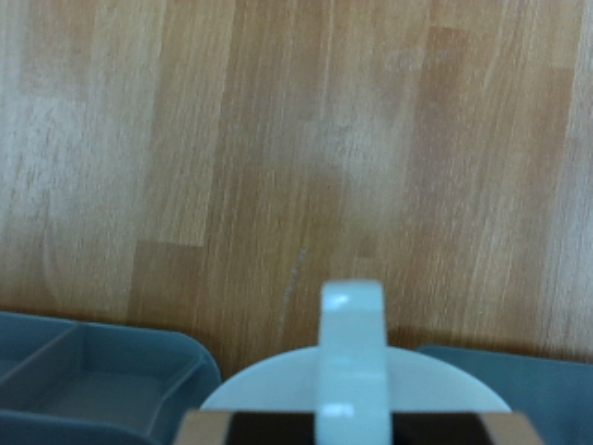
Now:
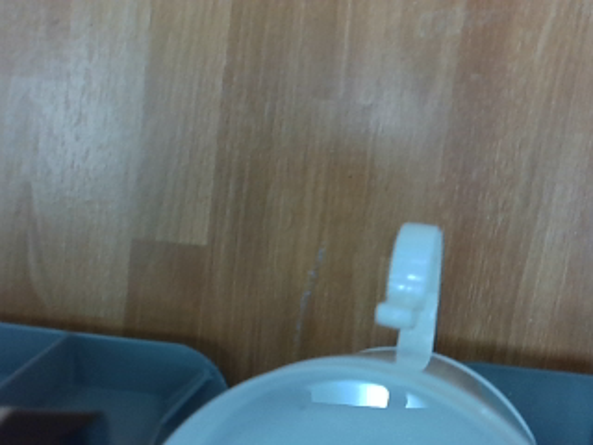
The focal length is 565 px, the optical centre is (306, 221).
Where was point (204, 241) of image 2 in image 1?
[201, 243]
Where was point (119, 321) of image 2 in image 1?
[123, 314]
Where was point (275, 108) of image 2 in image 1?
[265, 128]
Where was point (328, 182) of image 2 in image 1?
[310, 192]
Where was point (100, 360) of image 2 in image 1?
[109, 345]
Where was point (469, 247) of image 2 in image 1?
[429, 249]
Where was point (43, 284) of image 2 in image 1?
[56, 280]
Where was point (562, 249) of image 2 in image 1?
[506, 251]
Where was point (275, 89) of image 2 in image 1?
[265, 113]
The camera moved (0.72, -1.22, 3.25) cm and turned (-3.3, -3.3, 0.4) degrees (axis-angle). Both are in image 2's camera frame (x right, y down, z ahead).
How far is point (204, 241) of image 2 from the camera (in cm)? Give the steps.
In image 1: (201, 243)
Lens distortion: small
Without the rotation = (201, 243) rotated by (3.3, 3.3, -0.4) degrees = (234, 211)
Shift in x = 234 - 204 = 30 px
Pixels from centre = 234 - 306 = -72 px
Depth = (focal length × move right - pixels from centre × move ahead) / shift = (565 × 0.72 - (-72) × 3.25) / 30 = (406.8 - (-234)) / 30 = 640.8 / 30 = 21.4 cm
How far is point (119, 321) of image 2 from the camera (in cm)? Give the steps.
In image 1: (123, 314)
Lens distortion: small
Without the rotation = (123, 314) rotated by (3.3, 3.3, -0.4) degrees = (160, 281)
Shift in x = 160 - 119 = 41 px
Pixels from centre = 160 - 306 = -146 px
Depth = (focal length × move right - pixels from centre × move ahead) / shift = (565 × 0.72 - (-146) × 3.25) / 41 = (406.8 - (-474.5)) / 41 = 881.3 / 41 = 21.5 cm
